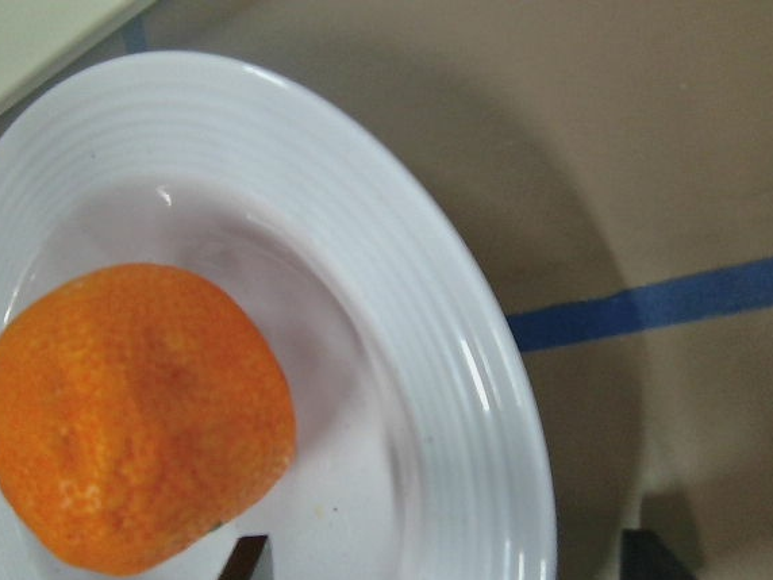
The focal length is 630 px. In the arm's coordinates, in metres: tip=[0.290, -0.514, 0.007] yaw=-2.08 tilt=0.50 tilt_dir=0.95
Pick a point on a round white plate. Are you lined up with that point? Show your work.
Round white plate: at (410, 519)
Going straight down, the gripper lands at: (442, 550)
Gap right in the image ≈ -0.006 m
Gap up in the image ≈ 0.009 m
Image right, in the arm's axes = (cos(yaw), sin(yaw)) = (cos(-2.08), sin(-2.08)) = (-0.487, -0.873)
Image up, in the arm's axes = (-sin(yaw), cos(yaw)) = (0.873, -0.487)
Move = gap right × image right + gap up × image up = -0.006 × (-0.487, -0.873) + 0.009 × (0.873, -0.487) = (0.011, 0.001) m
Target = tip + move = (0.290, -0.514) + (0.011, 0.001) = (0.301, -0.513) m
Distance to move = √(0.011² + 0.001²) = 0.011 m
Lined up (within 0.02 m)? 0.011 < 0.02, so yes
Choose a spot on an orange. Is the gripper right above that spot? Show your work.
Orange: at (137, 413)
Going straight down, the gripper lands at: (442, 550)
Gap right in the image ≈ -0.046 m
Gap up in the image ≈ 0.042 m
Image right, in the arm's axes = (cos(yaw), sin(yaw)) = (cos(-2.08), sin(-2.08)) = (-0.487, -0.873)
Image up, in the arm's axes = (-sin(yaw), cos(yaw)) = (0.873, -0.487)
Move = gap right × image right + gap up × image up = -0.046 × (-0.487, -0.873) + 0.042 × (0.873, -0.487) = (0.059, 0.020) m
Target = tip + move = (0.290, -0.514) + (0.059, 0.020) = (0.349, -0.494) m
Distance to move = √(0.059² + 0.020²) = 0.062 m
Lined up (within 0.02 m)? 0.062 ≥ 0.02, so no
